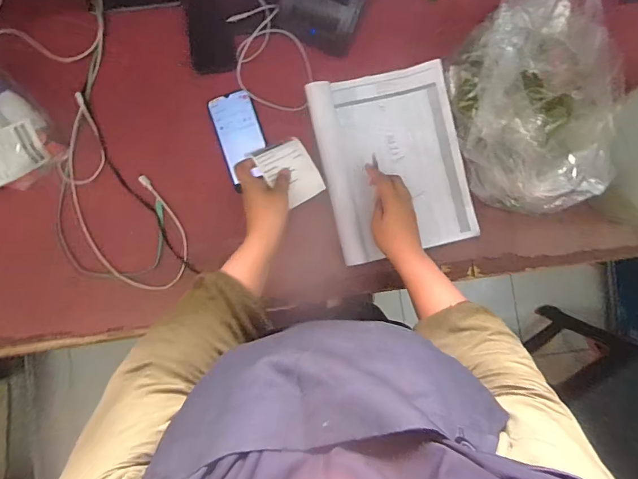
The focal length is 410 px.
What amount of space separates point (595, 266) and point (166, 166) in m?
1.350

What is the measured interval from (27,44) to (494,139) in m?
0.753

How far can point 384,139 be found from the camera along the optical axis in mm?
677

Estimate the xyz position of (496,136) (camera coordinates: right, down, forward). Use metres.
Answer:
(0.273, -0.158, 0.634)

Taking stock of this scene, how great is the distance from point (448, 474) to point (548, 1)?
0.629 metres

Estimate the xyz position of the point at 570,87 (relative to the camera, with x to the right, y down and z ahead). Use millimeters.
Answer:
(365, -220, 598)

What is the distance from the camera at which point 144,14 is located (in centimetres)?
69.5

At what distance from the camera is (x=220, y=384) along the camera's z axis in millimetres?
330

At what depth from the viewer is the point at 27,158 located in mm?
654

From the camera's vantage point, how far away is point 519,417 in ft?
1.234

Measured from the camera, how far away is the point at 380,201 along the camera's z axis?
0.617 meters

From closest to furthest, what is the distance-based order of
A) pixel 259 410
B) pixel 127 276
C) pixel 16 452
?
pixel 259 410, pixel 127 276, pixel 16 452

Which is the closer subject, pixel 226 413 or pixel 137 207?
pixel 226 413

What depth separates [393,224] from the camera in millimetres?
602

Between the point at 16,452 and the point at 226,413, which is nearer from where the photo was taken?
the point at 226,413

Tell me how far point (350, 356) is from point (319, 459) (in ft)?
0.278

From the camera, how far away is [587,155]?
0.537 metres

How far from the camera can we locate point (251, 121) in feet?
2.261

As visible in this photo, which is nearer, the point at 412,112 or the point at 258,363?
the point at 258,363

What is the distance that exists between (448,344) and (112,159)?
2.009ft

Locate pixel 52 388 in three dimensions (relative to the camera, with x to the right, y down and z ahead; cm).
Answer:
(-90.8, 50.9, 140.3)

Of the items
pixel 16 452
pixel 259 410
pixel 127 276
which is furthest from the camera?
pixel 16 452

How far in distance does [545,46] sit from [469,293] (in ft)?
3.294
